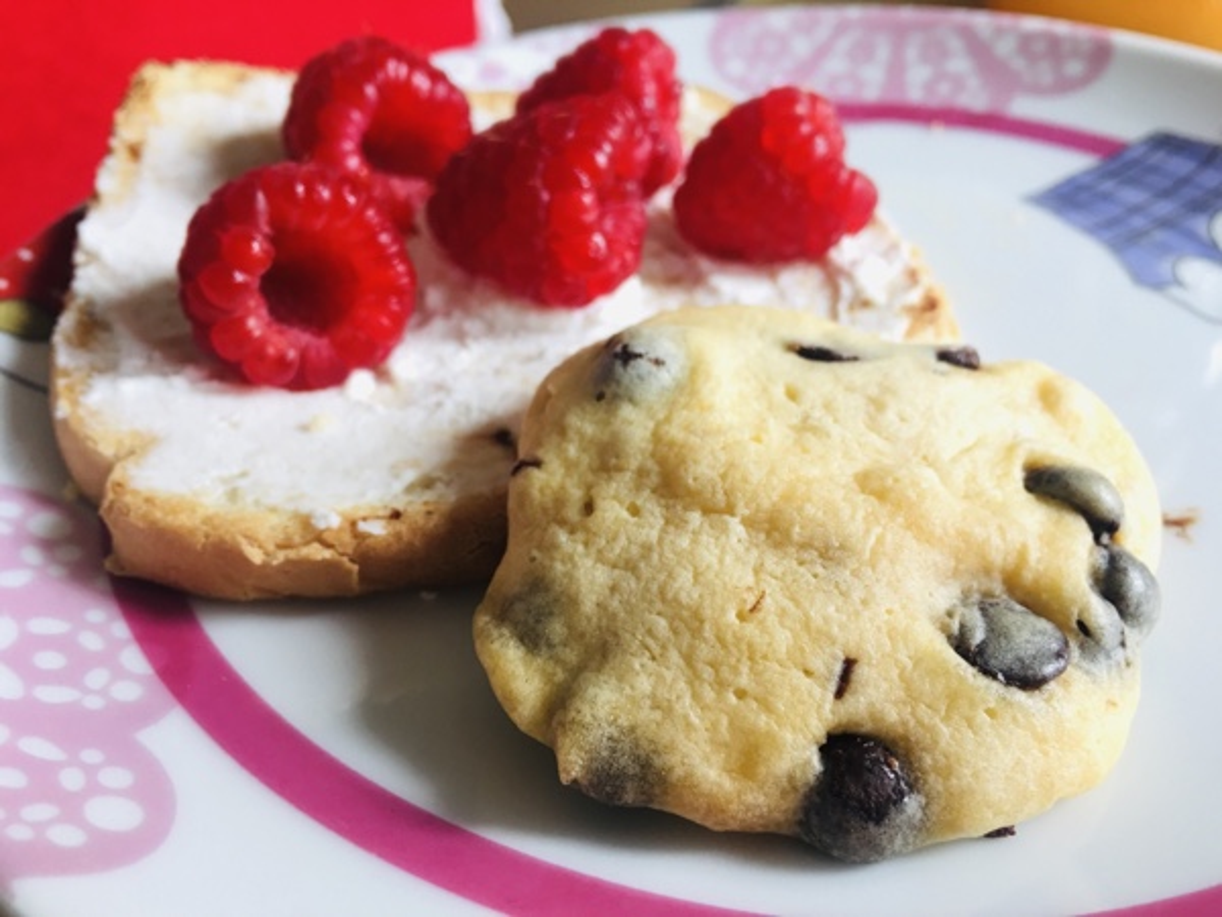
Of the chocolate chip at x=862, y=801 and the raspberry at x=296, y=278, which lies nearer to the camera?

The chocolate chip.

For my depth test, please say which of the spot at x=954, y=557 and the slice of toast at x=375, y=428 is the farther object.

The slice of toast at x=375, y=428.

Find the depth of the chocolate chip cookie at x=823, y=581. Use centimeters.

About 16.2 cm.

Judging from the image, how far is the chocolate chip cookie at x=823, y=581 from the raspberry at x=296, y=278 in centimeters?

About 6.3 cm.

